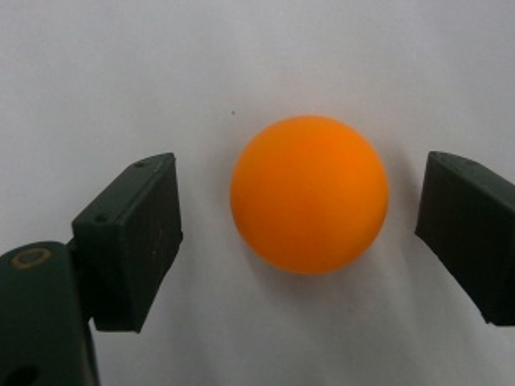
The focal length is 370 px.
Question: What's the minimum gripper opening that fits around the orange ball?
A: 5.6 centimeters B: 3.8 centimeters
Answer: B

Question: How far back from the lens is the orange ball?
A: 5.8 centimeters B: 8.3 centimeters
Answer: B

